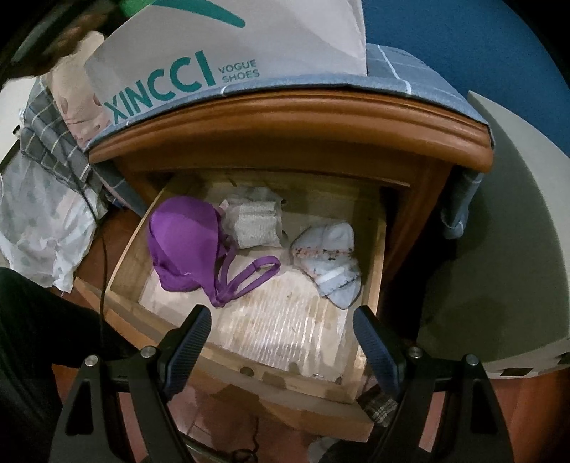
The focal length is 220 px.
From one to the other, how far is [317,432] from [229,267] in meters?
0.256

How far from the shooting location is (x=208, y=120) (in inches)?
5.45

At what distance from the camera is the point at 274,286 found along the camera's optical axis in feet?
0.954

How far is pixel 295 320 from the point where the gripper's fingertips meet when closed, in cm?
14.6

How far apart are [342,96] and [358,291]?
216 mm

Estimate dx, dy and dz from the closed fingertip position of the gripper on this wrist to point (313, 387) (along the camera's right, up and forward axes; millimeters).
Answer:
(27, -89, 34)

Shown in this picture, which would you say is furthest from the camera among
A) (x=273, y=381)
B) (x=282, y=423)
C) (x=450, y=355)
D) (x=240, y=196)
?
(x=240, y=196)

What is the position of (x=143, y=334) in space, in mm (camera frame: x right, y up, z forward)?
(-121, -78, 152)

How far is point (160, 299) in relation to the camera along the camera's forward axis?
31.2cm

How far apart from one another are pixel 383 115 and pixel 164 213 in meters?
0.310

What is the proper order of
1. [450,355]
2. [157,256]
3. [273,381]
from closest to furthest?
[273,381] → [450,355] → [157,256]

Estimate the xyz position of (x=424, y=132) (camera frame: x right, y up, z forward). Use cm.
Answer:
(8.3, 6.6, 9.5)

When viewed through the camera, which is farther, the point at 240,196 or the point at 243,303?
the point at 240,196

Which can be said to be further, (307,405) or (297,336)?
(297,336)

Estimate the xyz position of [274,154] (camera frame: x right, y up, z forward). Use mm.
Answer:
(-7, 82, 184)

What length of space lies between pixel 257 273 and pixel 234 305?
5.5 cm

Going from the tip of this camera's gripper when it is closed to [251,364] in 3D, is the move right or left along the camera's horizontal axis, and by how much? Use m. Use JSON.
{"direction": "left", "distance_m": 0.032}

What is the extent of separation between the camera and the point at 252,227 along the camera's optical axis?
29.9cm

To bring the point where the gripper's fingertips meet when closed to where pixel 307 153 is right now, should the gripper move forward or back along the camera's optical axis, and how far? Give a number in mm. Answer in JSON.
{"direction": "forward", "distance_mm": 44}

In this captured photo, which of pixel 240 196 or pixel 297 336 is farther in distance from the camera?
pixel 240 196

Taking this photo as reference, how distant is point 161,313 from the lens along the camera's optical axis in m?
0.299

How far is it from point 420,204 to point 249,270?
0.232 meters

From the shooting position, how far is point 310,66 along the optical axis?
0.394ft

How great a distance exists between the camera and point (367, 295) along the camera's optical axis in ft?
0.694

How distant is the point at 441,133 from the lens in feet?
0.300

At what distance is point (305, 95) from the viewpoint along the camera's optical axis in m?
0.112

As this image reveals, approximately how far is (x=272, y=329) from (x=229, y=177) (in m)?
0.279
